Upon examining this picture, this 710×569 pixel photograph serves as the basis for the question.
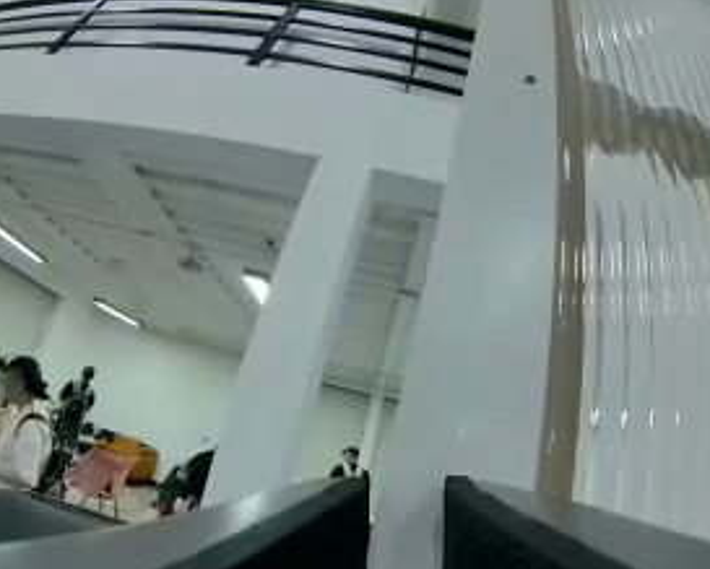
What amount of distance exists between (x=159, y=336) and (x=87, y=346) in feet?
4.012

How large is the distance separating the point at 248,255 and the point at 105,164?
1249mm

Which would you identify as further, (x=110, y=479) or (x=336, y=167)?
(x=110, y=479)

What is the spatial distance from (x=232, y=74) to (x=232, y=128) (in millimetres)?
323

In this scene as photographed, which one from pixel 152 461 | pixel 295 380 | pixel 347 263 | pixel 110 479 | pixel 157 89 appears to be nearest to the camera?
pixel 295 380

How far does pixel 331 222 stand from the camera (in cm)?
133.5

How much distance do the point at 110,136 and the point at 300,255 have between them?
119.9cm

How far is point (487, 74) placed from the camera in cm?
15.7

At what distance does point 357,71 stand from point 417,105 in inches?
24.22

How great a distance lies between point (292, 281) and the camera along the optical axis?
4.114 ft

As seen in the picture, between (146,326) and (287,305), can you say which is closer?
(287,305)

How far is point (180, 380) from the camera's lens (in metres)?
5.807

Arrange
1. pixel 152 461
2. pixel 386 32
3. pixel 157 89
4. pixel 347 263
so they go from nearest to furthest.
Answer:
pixel 347 263
pixel 157 89
pixel 386 32
pixel 152 461

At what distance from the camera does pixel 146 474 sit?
526.6cm

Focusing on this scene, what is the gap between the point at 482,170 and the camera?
0.467 ft

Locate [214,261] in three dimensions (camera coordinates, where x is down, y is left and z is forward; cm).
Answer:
(-20.0, 120.5, 332.4)

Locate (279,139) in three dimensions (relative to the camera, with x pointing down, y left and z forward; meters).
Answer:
(-0.561, 0.298, 1.476)

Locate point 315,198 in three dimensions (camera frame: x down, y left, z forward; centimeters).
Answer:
(-30.0, 13.9, 136.7)

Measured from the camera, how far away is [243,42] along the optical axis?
2008mm

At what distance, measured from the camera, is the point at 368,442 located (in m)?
5.566

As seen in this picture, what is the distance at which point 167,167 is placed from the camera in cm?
226.9

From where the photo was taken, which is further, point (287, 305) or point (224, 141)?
point (224, 141)

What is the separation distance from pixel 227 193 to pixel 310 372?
1.598 meters
